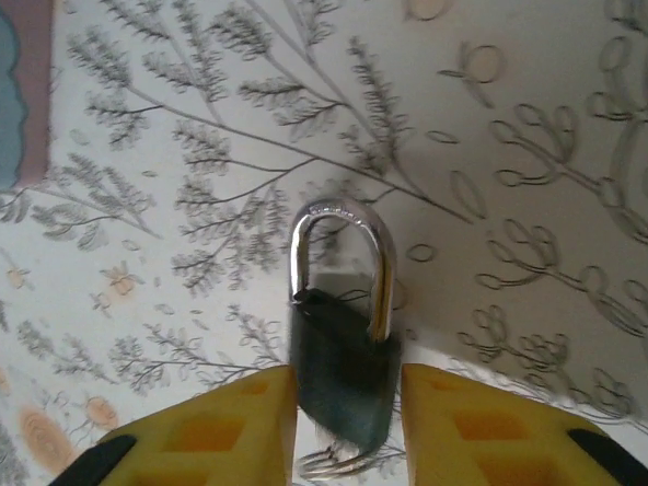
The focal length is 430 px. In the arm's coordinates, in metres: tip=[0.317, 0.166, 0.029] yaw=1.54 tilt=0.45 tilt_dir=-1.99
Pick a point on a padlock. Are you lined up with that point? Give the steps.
Padlock: at (338, 371)
Where the gripper would land: (351, 381)
Offset right in the picture ≈ -0.003 m
Offset up in the picture ≈ 0.002 m
Picture right, in the arm's axes = (cos(yaw), sin(yaw)) = (cos(1.54), sin(1.54)) = (0.031, 1.000)
Picture up, in the arm's axes = (-sin(yaw), cos(yaw)) = (-1.000, 0.031)
Move = offset right × picture right + offset up × picture up = -0.003 × (0.031, 1.000) + 0.002 × (-1.000, 0.031) = (-0.002, -0.003) m
Target = tip + move = (0.317, 0.166) + (-0.002, -0.003) = (0.315, 0.163) m
Distance to move = √((-0.002)² + (-0.003)²) = 0.004 m
Lined up (within 0.02 m)? 0.004 < 0.02, so yes
